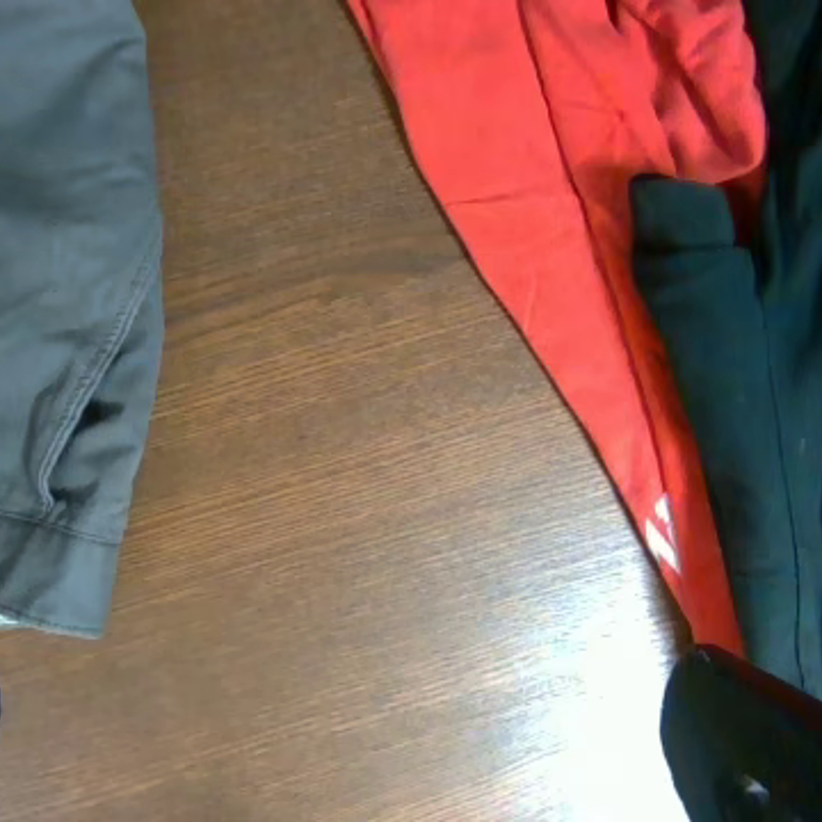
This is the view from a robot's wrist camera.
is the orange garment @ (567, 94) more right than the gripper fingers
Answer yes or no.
yes
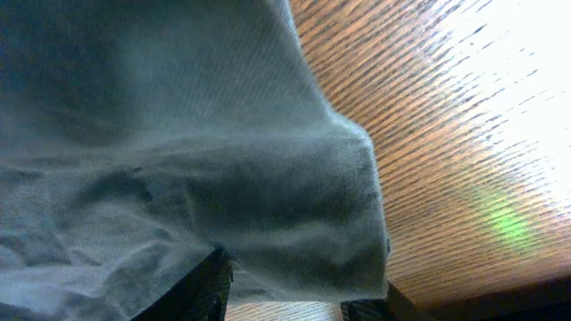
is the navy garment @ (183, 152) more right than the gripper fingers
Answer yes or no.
no
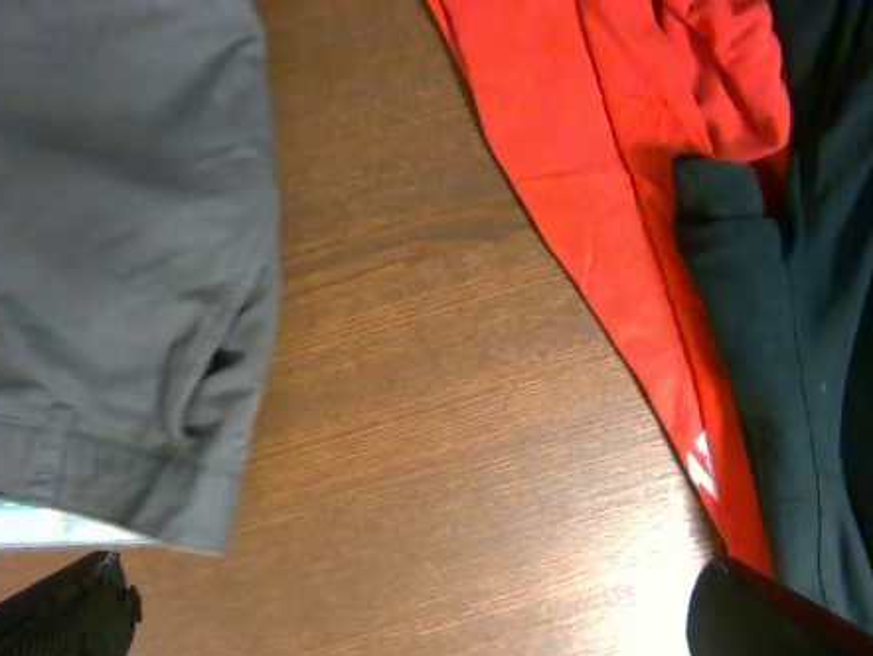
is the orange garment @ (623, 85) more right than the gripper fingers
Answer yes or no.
yes
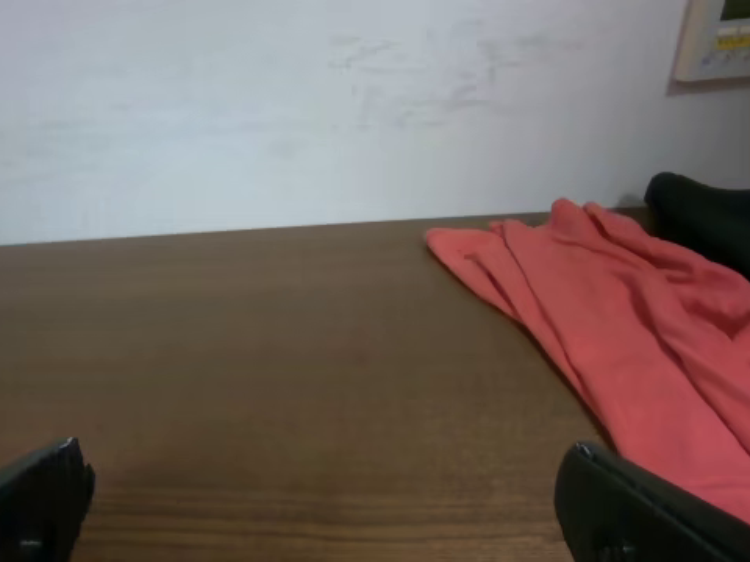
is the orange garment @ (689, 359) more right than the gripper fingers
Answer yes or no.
yes
